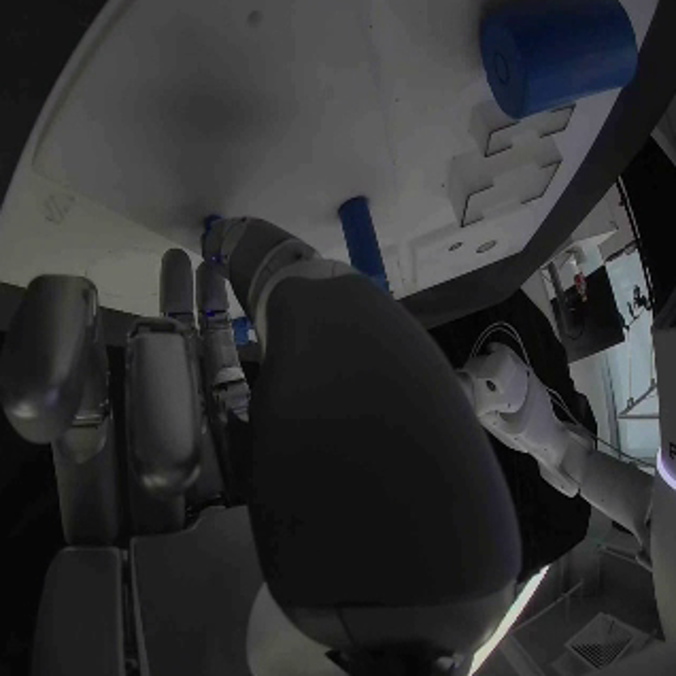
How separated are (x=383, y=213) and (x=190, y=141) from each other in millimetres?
115

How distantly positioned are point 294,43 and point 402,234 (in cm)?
16.9

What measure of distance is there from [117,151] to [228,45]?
0.144ft

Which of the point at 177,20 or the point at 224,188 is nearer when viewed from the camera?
the point at 177,20

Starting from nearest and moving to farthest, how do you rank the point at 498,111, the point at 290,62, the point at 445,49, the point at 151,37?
the point at 151,37, the point at 290,62, the point at 445,49, the point at 498,111

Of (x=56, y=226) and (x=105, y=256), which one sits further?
(x=105, y=256)

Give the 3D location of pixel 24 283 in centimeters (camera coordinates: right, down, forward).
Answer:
(-18.1, -2.6, 10.0)

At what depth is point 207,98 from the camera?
2.58 inches

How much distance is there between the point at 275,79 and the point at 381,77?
47mm

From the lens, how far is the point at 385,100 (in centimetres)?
10.5

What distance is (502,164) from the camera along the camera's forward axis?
0.140 m

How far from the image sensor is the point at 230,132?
0.080 m

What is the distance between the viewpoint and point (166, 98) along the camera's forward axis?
0.059 m

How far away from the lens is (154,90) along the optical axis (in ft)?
0.180

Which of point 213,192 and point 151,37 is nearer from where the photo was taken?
point 151,37

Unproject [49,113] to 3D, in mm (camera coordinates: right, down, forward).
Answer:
(-89, -60, 49)

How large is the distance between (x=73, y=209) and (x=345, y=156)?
122 millimetres

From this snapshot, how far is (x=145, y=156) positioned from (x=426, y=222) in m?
0.195

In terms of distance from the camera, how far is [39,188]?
0.066 metres

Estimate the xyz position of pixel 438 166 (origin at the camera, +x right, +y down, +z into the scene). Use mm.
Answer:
(63, -79, 156)

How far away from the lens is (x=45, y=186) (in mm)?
67

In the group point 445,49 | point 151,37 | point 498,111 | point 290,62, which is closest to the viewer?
point 151,37

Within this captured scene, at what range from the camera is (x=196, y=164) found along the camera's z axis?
0.279ft
